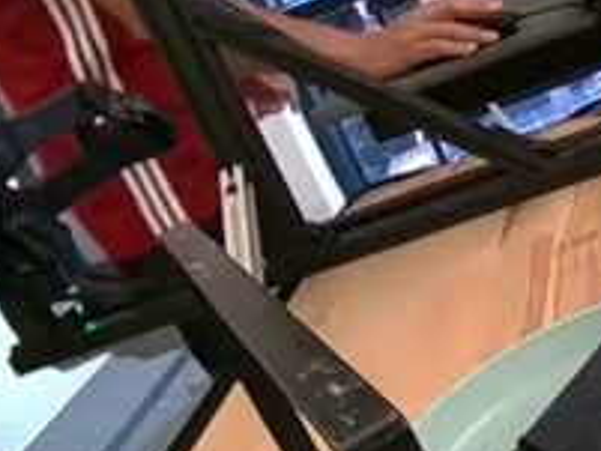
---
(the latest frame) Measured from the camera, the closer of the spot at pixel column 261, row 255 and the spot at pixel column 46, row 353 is the spot at pixel column 261, row 255.
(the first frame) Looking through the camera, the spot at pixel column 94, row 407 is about 337 cm away.
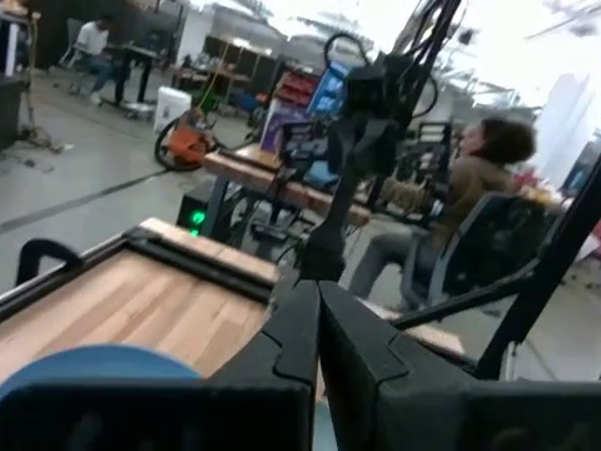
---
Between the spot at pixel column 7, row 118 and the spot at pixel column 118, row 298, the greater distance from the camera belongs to the spot at pixel column 7, row 118.
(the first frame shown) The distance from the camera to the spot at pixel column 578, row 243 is 63 cm.
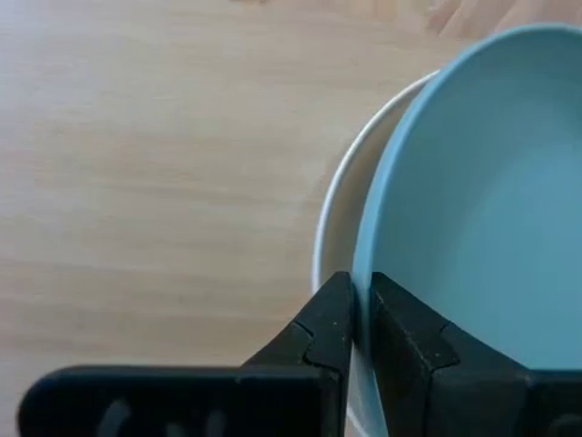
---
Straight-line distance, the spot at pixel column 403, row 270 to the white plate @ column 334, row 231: 4 cm.
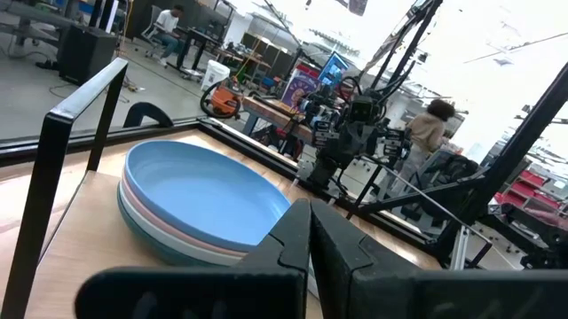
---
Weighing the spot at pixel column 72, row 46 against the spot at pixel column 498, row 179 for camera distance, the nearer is the spot at pixel column 498, row 179.
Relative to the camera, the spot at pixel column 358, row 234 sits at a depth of 7 cm.
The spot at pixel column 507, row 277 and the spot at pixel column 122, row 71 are 35 cm apart.
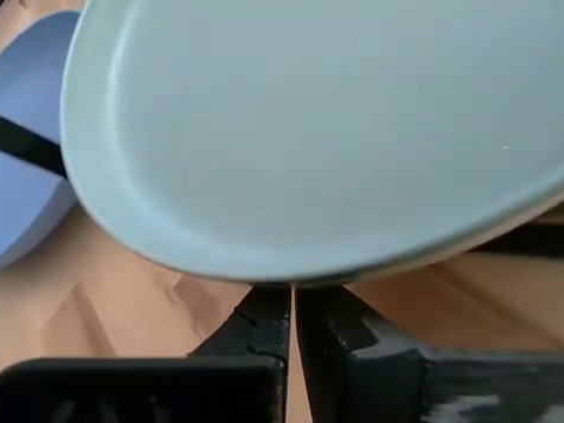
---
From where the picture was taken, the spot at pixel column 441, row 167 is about 11 cm away.
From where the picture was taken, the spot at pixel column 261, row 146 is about 14 cm away.
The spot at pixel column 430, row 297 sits 13 cm from the camera.
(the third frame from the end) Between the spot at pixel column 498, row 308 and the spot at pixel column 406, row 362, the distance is 9 cm.
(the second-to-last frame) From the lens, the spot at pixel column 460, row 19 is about 404 cm away.
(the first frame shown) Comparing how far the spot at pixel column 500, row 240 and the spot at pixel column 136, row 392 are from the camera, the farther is the spot at pixel column 136, row 392.
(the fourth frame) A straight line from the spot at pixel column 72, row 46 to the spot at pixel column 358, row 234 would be 394 cm long.
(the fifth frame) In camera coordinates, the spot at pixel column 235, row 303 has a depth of 16 cm.
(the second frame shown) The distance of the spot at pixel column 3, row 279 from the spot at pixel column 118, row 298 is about 173 cm.
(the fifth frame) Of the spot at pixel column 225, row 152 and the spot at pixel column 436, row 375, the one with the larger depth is the spot at pixel column 225, row 152.
